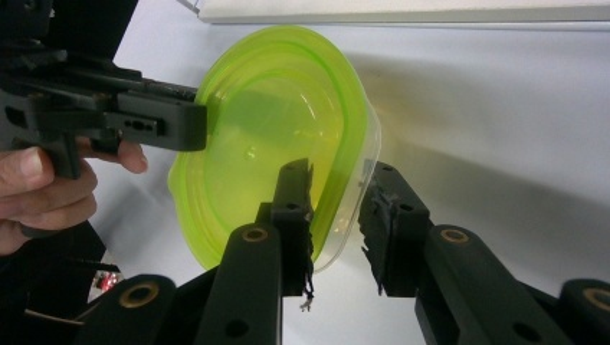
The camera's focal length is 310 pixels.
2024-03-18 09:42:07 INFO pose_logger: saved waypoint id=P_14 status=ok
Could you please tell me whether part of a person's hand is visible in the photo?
Yes, it is.
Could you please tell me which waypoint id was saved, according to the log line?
P_14
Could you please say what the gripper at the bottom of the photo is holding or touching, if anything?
A clear plastic container with a green lid.
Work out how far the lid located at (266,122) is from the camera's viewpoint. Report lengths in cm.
13.7 cm
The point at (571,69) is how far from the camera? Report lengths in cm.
12.0 cm
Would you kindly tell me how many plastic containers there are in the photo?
There is one plastic container.
